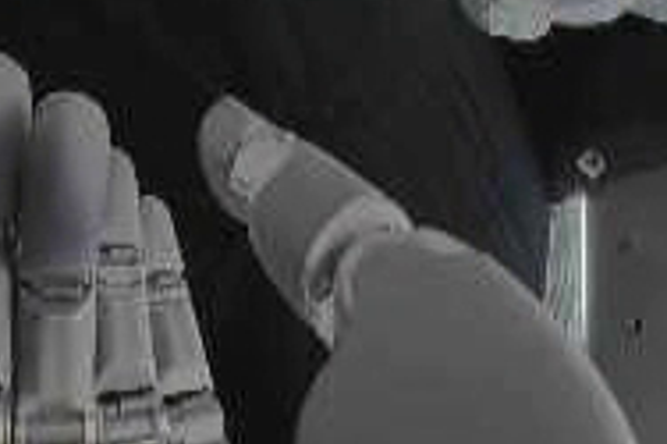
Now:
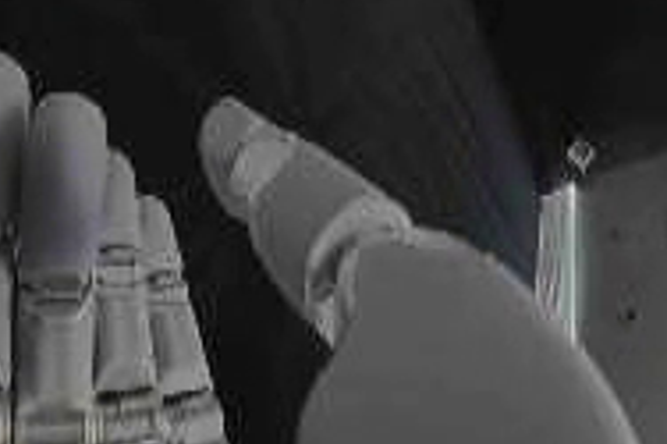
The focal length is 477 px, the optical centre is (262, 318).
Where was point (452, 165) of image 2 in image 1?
[460, 169]
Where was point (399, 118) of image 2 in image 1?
[408, 122]
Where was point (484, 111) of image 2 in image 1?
[492, 116]
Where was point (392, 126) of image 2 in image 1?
[401, 128]
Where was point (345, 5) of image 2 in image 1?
[356, 7]
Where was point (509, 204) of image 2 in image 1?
[515, 206]
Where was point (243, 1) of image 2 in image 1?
[254, 2]
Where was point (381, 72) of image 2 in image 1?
[391, 75]
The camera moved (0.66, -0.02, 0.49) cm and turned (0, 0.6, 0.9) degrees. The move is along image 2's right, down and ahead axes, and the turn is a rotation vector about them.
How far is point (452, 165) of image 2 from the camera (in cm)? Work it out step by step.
Same point in image 1: (460, 169)
Lens distortion: too large to triangulate
Depth: about 178.0 cm
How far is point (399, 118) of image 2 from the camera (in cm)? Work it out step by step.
Same point in image 1: (408, 122)
Lens distortion: too large to triangulate
Depth: about 151.0 cm
